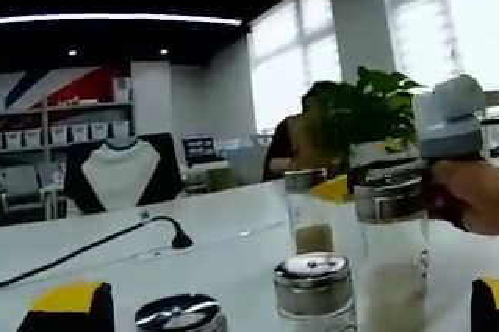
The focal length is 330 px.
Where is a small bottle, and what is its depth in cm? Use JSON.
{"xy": [307, 210], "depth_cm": 39.7}
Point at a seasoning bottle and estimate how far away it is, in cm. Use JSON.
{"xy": [182, 331], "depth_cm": 11.6}
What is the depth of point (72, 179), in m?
1.02
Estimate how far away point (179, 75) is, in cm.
528.7
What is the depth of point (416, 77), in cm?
260.2
